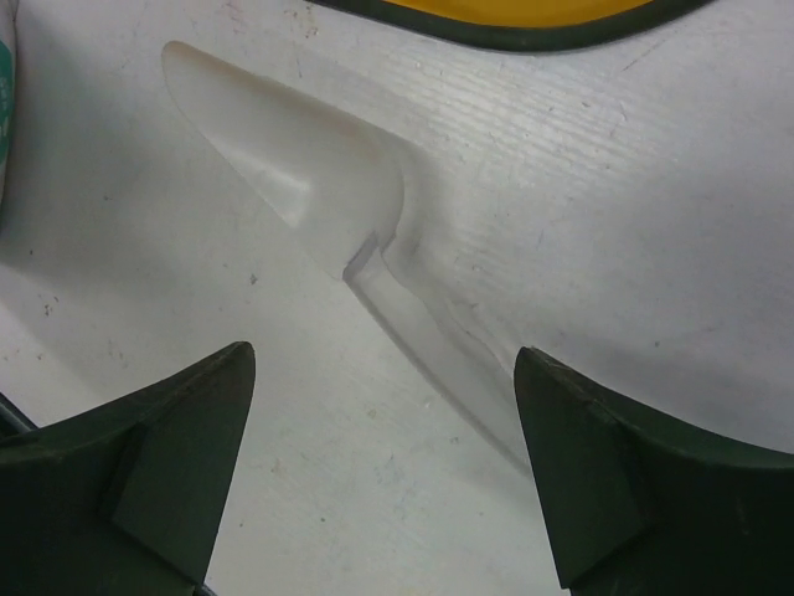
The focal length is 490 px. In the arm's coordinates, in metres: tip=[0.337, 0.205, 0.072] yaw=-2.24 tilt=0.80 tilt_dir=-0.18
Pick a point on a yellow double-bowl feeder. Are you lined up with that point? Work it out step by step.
Yellow double-bowl feeder: at (511, 25)
Going straight down, the gripper lands at: (457, 313)
Gap right in the picture ~ 0.020 m
Gap up in the picture ~ 0.110 m
Picture right, in the arm's axes = (cos(yaw), sin(yaw)) = (cos(-2.24), sin(-2.24)) = (-0.620, -0.784)
Picture up, in the arm's axes = (-sin(yaw), cos(yaw)) = (0.784, -0.620)
Move = gap right * picture right + gap up * picture up = 0.020 * (-0.620, -0.784) + 0.110 * (0.784, -0.620) = (0.074, -0.084) m
Target = tip + move = (0.337, 0.205) + (0.074, -0.084) = (0.411, 0.121) m
Length of the move = sqrt(0.074**2 + (-0.084)**2) = 0.112 m
Lined up (within 0.02 m)? 0.112 >= 0.02, so no
